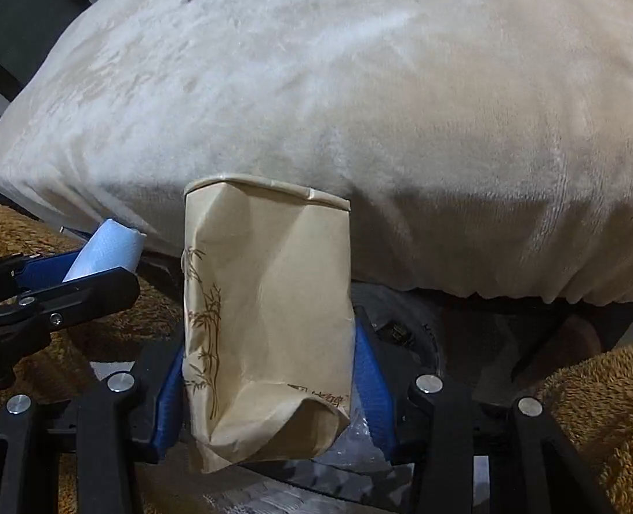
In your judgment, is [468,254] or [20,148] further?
[20,148]

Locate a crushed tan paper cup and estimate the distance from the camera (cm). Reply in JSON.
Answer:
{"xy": [266, 326], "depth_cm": 9.6}

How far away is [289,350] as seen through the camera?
0.097m

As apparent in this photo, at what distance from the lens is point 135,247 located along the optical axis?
149 millimetres

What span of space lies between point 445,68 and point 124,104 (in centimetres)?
25.7

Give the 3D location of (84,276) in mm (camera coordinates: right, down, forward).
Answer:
(-94, 9, 123)

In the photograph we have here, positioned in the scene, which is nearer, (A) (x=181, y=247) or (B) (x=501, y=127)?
(B) (x=501, y=127)

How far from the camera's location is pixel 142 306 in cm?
39.4

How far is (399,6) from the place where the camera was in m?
0.180

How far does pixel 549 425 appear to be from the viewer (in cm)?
6.4

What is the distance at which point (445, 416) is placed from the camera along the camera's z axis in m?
0.069

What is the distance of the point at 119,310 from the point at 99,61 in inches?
14.15

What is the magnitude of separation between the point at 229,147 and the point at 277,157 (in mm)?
34

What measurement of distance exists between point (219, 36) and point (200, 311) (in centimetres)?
24.8

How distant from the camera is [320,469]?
0.529m

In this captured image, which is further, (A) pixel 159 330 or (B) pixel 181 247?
(A) pixel 159 330

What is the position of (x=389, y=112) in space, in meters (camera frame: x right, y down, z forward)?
(0.037, -0.069, 0.160)

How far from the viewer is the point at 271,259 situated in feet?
0.331
